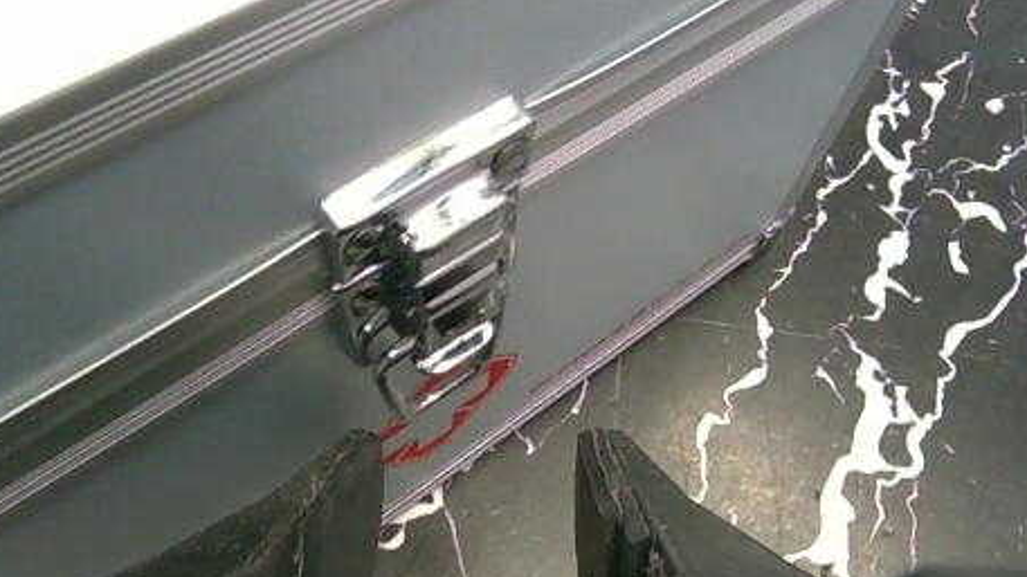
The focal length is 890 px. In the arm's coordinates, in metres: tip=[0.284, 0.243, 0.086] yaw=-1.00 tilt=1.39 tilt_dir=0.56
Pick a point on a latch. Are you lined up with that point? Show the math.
Latch: at (421, 230)
Spot straight below the gripper: (471, 560)
Gap right in the image ≈ -0.007 m
Gap up in the image ≈ 0.007 m
Image right, in the arm's axes = (cos(yaw), sin(yaw)) = (cos(-1.00), sin(-1.00)) = (0.540, -0.841)
Image up, in the arm's axes = (-sin(yaw), cos(yaw)) = (0.841, 0.540)
Move = gap right * image right + gap up * image up = -0.007 * (0.540, -0.841) + 0.007 * (0.841, 0.540) = (0.002, 0.010) m
Target = tip + move = (0.284, 0.243) + (0.002, 0.010) = (0.286, 0.253) m
Length of the move = sqrt(0.002^2 + 0.010^2) = 0.010 m
Lined up (within 0.02 m)? 0.010 < 0.02, so yes
